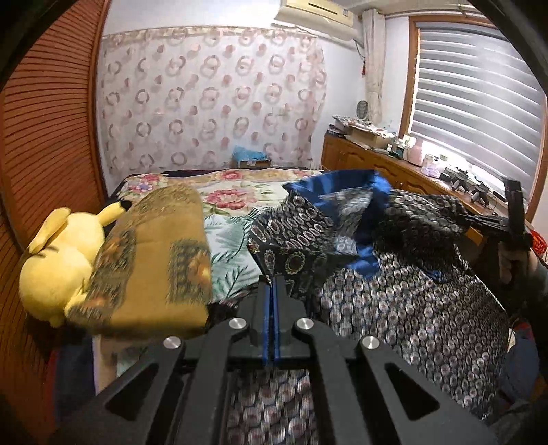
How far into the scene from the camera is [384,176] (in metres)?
1.502

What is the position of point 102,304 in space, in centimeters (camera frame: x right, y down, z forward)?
(-18.6, 8.5, 16.5)

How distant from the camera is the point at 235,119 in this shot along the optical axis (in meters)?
1.775

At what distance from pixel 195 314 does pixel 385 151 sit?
6.299 ft

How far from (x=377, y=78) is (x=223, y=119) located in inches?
64.74

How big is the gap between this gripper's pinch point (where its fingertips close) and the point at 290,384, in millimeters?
126

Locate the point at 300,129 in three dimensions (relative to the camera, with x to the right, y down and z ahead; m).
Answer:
(0.290, -1.014, 1.995)

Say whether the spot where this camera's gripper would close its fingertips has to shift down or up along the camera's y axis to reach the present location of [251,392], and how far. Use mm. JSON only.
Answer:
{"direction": "down", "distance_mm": 123}

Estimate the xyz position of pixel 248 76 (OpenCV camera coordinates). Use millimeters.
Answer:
(-219, -1391, 1570)

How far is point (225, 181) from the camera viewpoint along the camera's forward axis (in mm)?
1255

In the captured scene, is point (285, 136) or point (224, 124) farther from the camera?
point (285, 136)

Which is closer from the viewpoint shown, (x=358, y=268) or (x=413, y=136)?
(x=358, y=268)

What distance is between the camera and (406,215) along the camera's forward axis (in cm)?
31.4

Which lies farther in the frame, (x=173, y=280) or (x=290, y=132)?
(x=290, y=132)

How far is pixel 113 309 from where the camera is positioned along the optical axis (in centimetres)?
15.7

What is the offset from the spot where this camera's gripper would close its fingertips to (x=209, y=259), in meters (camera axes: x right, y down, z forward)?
(-0.078, 0.006, 0.126)

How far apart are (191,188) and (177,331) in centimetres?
29.6

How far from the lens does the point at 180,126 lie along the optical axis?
1.627m

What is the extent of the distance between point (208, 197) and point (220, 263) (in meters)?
0.842

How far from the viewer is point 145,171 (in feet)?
5.617

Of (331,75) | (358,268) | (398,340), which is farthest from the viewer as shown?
(331,75)

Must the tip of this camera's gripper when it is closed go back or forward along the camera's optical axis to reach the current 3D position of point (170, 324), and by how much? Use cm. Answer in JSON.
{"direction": "forward", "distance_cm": 3.7}

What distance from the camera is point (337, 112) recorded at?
2032 millimetres

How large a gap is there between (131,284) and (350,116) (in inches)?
101.72

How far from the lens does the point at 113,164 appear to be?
1.538m

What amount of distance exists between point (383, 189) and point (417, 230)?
0.109m

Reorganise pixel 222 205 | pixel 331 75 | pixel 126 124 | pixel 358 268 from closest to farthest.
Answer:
pixel 358 268
pixel 222 205
pixel 126 124
pixel 331 75
